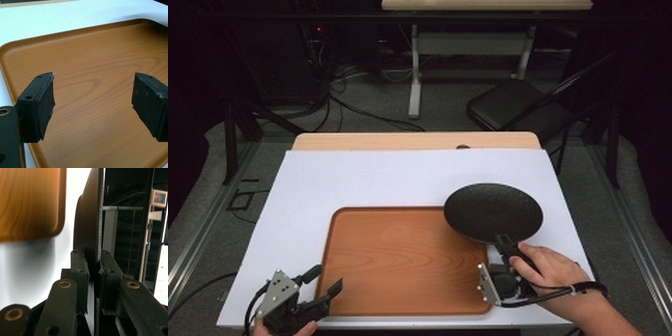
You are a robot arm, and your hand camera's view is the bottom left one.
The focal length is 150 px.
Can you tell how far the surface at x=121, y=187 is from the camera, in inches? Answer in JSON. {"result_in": 69.5}
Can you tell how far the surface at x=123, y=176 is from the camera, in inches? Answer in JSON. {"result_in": 66.0}
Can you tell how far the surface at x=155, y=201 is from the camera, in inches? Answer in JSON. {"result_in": 48.0}
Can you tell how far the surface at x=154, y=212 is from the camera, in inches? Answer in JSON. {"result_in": 48.4}
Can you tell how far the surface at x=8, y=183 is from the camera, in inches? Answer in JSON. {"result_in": 7.2}
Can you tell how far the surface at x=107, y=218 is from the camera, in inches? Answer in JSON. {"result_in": 70.2}
